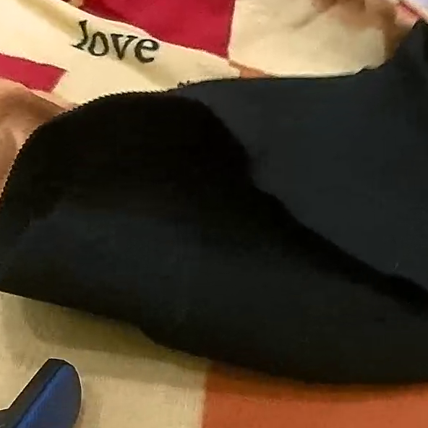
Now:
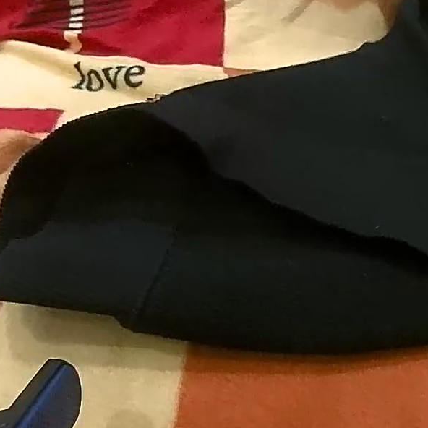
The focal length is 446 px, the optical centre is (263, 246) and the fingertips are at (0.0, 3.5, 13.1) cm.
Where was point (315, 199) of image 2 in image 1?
[338, 227]
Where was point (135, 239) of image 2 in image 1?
[163, 242]
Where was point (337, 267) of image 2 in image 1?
[352, 299]
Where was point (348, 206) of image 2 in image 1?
[367, 239]
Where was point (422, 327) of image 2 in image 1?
[418, 365]
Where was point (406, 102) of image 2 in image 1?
[408, 139]
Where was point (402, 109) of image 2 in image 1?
[404, 146]
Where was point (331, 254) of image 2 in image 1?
[347, 285]
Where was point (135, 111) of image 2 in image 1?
[189, 101]
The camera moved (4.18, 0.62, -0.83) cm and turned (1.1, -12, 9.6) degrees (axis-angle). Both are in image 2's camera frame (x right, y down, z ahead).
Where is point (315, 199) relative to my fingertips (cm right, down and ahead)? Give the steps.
Match in image 1: (338, 227)
Lens distortion: small
With the camera's turn undone = (338, 227) rotated by (-1.1, 12, -9.6) degrees = (435, 214)
Parallax in x = 435 - 315 = 120 px
Pixels from centre = 435 - 263 = 172 px
Depth = (focal length · move right - pixels from centre · move ahead) / parallax = (446 · 4.18 - 172 · (-0.83)) / 120 = (1864.28 - (-142.76)) / 120 = 2007.04 / 120 = 16.7 cm
Right of the camera = (x - centre x) · depth / focal length = (315 - 263) · 16.7 / 446 = 1.9 cm
Down from the camera = (y - centre y) · depth / focal length = (199 - 246) · 16.7 / 446 = -1.8 cm
From the fingertips = (right, down, depth) - fingertips = (1.9, -1.8, 16.7) - (0.0, 3.5, 13.1) = (1.9, -5.3, 3.6) cm
Between the fingers? no
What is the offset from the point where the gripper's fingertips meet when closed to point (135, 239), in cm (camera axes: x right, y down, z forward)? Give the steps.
Match in image 1: (163, 242)
Lens distortion: small
With the camera's turn undone = (163, 242) rotated by (-1.1, 12, -9.6) degrees = (259, 259)
Parallax in x = 259 - 135 = 124 px
Pixels from centre = 259 - 263 = -4 px
Depth = (focal length · move right - pixels from centre · move ahead) / parallax = (446 · 4.18 - (-4) · (-0.83)) / 124 = (1864.28 - 3.32) / 124 = 1860.96 / 124 = 15.0 cm
Right of the camera ≈ -4.5 cm
Down from the camera ≈ -0.2 cm
From the fingertips = (right, down, depth) - fingertips = (-4.5, -0.2, 15.0) - (0.0, 3.5, 13.1) = (-4.5, -3.7, 1.9) cm
Between the fingers? no
